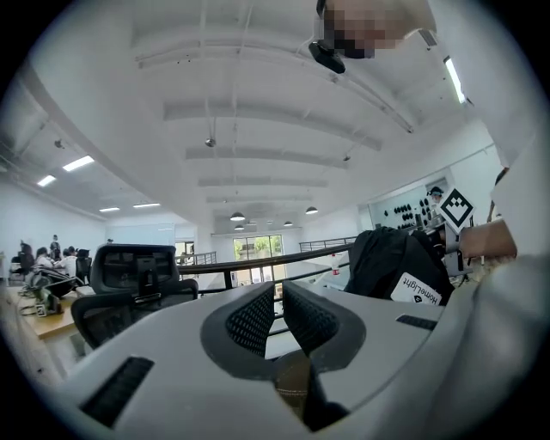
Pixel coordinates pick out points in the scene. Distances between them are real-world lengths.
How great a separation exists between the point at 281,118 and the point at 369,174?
3.638 meters

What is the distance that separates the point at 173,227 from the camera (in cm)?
489.3

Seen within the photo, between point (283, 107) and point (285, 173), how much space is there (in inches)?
106.51

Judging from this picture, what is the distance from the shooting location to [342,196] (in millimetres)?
5157

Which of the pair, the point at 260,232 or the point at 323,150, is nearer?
the point at 323,150

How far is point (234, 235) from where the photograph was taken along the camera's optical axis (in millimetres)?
6912

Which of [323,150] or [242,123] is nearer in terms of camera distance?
[242,123]

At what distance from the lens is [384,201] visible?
4.643 metres

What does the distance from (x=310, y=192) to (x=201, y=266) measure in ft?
19.695

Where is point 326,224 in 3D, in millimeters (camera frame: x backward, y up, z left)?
(-6163, -297, -2533)

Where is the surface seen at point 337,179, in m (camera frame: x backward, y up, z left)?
(-5.338, 1.768, -2.741)

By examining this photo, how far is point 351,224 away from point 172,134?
21.060 feet

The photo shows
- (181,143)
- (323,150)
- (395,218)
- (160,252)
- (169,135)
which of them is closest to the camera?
(160,252)

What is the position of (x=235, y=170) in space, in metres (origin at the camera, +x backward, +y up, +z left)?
(-4.159, 1.643, 1.385)

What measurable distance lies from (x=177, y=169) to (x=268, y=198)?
156.52 inches

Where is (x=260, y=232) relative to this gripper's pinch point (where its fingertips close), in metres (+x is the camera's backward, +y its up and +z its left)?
(-6.961, -0.703, 0.830)

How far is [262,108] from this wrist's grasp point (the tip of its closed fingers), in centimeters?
296.5

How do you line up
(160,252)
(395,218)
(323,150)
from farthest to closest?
(395,218)
(323,150)
(160,252)

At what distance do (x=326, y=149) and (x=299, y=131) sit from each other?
121.1cm

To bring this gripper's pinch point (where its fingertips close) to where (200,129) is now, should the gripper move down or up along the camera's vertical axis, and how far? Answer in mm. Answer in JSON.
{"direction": "up", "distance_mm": 2037}

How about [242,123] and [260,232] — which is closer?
[242,123]

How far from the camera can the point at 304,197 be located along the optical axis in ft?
21.375

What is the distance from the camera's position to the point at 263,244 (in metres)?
7.048

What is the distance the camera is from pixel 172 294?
1.236ft

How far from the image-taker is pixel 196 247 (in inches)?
196.66

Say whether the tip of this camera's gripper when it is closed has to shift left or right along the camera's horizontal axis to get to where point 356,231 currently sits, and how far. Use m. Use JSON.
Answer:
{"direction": "right", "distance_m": 3.160}

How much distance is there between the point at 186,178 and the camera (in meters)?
3.478
